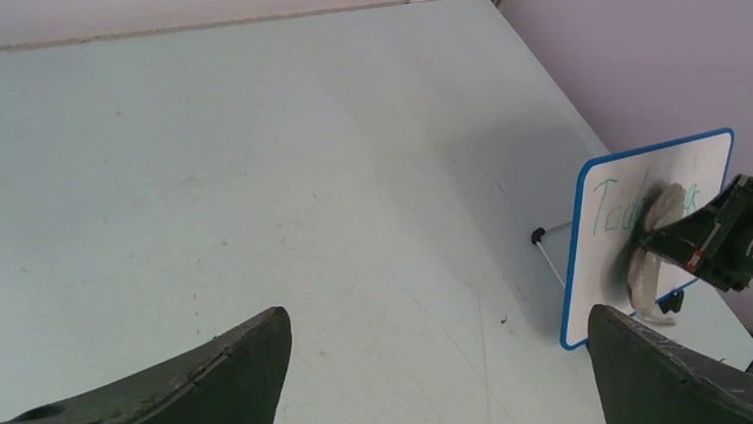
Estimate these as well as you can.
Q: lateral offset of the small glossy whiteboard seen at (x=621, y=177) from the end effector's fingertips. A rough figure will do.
18 cm to the right.
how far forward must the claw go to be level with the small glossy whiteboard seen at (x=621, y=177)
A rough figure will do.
29 cm.
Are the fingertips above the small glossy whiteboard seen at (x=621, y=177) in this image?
No.
